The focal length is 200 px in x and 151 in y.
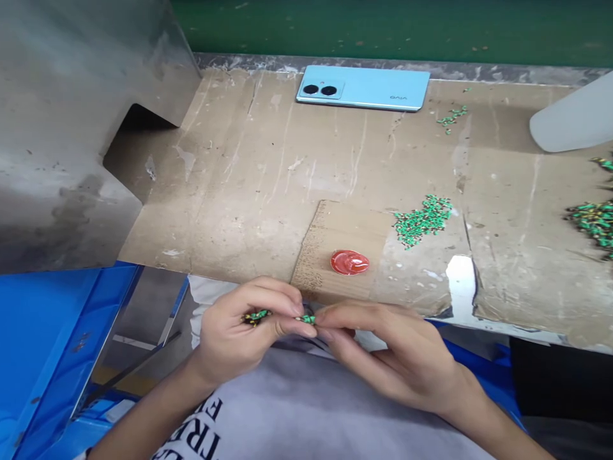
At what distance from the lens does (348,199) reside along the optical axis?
10.64 inches

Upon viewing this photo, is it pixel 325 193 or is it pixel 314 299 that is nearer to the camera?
pixel 314 299

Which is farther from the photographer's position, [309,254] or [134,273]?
[134,273]

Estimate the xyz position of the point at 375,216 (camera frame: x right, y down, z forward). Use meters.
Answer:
(0.080, -0.022, 0.268)

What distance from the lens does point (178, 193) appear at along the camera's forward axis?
0.803 ft

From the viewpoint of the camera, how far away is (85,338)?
34.0 centimetres

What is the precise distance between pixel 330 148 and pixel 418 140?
0.110 meters

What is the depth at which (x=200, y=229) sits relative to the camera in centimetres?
24.1

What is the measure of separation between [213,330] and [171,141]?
12.77 inches

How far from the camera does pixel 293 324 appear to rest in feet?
0.494

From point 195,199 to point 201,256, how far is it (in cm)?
10.4

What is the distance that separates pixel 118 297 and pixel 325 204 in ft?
1.821

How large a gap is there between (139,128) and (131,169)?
0.281 feet

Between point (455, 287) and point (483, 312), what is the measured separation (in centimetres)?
4.1

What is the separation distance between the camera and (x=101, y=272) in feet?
1.047

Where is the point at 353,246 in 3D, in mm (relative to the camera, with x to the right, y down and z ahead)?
(53, 26, 258)

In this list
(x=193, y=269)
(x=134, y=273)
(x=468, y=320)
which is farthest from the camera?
(x=134, y=273)

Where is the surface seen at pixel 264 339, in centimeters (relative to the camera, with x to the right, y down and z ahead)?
(-3.2, 11.1, 14.8)

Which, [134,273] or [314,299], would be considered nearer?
[314,299]

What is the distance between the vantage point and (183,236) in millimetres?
237

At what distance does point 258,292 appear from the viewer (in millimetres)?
139

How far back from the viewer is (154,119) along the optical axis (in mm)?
256

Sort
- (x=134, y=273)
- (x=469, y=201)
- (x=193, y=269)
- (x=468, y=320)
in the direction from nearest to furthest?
(x=193, y=269), (x=468, y=320), (x=469, y=201), (x=134, y=273)
